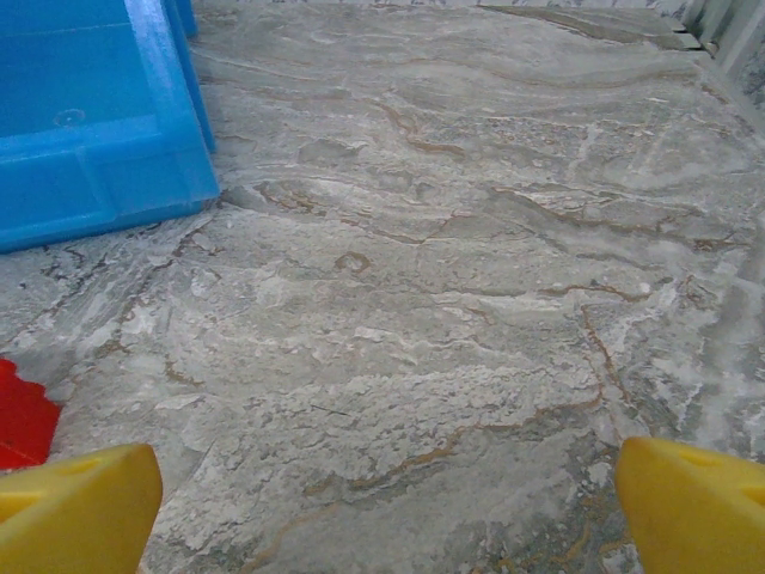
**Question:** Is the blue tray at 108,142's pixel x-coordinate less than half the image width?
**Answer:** yes

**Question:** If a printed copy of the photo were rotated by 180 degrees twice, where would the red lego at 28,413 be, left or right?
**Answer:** left

